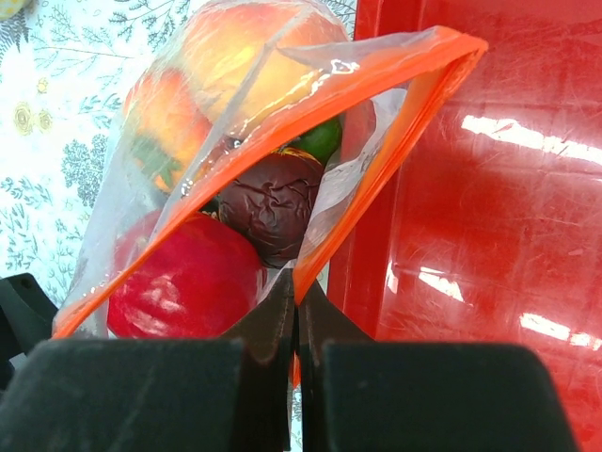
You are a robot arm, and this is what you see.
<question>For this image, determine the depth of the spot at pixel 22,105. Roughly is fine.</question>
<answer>43 cm</answer>
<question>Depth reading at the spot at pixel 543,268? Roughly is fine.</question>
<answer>23 cm</answer>
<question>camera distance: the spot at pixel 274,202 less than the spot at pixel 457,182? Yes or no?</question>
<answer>yes</answer>
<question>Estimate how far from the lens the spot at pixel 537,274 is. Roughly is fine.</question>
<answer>23 cm</answer>
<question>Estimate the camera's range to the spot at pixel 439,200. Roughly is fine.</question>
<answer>25 cm</answer>
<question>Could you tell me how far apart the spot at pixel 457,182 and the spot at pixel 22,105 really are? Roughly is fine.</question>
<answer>48 cm</answer>
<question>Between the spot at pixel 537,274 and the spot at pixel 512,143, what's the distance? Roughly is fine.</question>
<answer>8 cm</answer>
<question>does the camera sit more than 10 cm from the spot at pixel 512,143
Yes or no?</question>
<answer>yes</answer>
